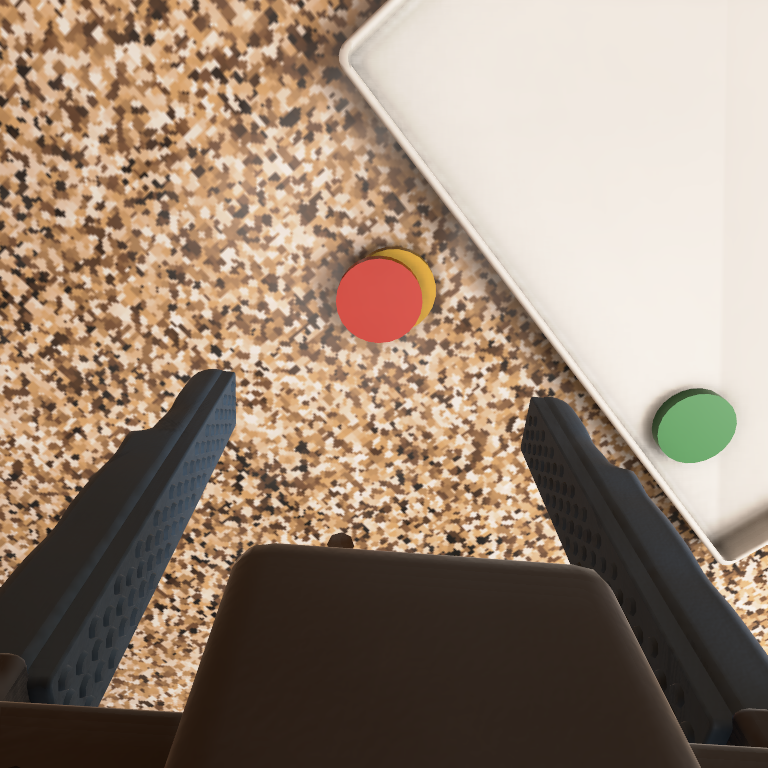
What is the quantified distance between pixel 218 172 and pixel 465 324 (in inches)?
5.83

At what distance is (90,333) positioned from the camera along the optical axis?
327mm

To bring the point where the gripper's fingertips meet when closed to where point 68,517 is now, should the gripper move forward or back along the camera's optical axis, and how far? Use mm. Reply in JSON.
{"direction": "back", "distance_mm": 69}

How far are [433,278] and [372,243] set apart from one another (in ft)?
0.119

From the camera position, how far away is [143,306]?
322 mm

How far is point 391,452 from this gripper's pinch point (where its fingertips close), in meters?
0.192

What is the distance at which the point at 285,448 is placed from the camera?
356mm

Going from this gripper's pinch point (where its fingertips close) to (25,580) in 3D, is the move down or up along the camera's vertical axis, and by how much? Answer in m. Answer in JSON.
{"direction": "down", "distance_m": 0.020}

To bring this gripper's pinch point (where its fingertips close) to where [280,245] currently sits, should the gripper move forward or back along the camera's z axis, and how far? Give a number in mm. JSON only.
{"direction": "forward", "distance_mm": 141}

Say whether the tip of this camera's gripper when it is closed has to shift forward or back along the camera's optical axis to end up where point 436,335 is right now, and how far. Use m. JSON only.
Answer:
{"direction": "forward", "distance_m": 0.160}

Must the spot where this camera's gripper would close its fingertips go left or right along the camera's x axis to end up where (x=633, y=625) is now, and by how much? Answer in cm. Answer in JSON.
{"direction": "right", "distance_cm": 4.1}

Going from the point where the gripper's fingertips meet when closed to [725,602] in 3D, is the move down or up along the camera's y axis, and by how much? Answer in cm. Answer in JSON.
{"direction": "down", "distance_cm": 2.7}

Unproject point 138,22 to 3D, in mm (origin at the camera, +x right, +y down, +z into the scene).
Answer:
(-110, -163, 270)

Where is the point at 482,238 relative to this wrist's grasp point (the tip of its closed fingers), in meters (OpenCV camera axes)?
(0.050, -0.081, 0.133)

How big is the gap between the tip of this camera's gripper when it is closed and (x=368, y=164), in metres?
0.170

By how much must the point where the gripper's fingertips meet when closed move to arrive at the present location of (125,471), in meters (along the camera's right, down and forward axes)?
(-0.048, 0.009, -0.056)

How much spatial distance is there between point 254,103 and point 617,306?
209 mm

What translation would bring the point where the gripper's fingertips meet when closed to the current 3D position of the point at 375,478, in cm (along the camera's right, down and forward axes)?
(-0.5, 5.0, 19.6)

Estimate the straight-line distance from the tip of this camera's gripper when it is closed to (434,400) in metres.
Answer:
0.178

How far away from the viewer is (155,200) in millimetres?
300
